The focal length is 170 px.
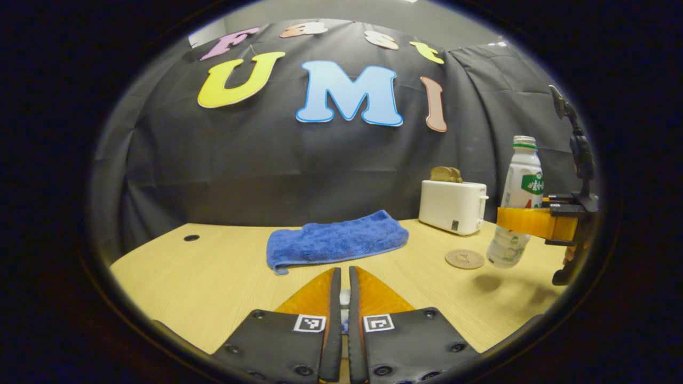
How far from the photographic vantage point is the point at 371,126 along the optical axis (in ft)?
1.711

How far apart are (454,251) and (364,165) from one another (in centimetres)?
39.0

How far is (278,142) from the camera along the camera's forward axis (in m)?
0.473

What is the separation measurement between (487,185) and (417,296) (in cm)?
79.7

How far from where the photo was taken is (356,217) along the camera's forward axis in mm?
571

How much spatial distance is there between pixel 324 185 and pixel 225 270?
0.388 metres

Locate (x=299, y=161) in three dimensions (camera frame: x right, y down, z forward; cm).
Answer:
(-13.8, -11.6, 49.7)

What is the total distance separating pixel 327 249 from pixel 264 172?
325mm

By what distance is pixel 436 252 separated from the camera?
34.9cm

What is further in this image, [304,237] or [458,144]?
[458,144]

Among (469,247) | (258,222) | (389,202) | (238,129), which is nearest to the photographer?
(469,247)

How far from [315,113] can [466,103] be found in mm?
761

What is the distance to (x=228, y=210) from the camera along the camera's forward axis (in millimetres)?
486

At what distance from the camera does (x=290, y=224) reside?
1.763 ft

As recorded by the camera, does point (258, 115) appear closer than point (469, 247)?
No

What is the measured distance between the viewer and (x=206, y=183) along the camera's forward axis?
1.442 feet

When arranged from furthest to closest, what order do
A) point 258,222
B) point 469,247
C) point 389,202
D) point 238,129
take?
point 389,202, point 258,222, point 238,129, point 469,247

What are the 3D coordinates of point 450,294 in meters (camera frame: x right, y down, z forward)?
(0.166, 0.178, 0.189)

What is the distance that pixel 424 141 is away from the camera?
22.69 inches

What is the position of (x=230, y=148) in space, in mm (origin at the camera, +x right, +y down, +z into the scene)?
(-361, -171, 438)

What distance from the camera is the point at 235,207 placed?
19.21 inches

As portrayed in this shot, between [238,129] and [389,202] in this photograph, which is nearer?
[238,129]

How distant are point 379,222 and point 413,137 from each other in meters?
0.372
